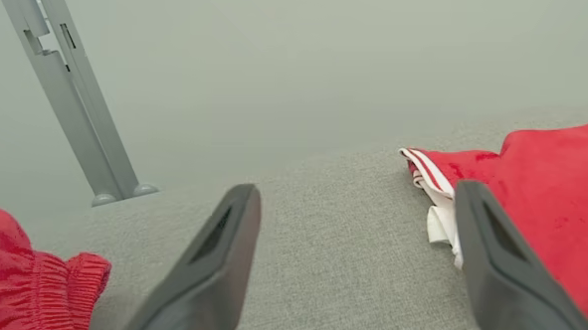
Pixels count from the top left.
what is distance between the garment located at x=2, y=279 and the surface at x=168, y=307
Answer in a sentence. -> That's roughly 21.9 cm.
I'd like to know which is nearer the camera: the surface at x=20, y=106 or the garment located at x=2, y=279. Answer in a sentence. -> The garment located at x=2, y=279 is closer.
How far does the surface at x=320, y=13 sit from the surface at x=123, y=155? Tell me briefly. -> 37.5 cm or so.
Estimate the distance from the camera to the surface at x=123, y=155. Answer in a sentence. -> It's about 79.0 cm away.
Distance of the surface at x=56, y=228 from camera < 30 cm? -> No
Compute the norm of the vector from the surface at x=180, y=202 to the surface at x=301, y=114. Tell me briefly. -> Estimated: 36.1 cm.
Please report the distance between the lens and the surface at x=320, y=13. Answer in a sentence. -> The camera is 71.1 cm from the surface at x=320, y=13.
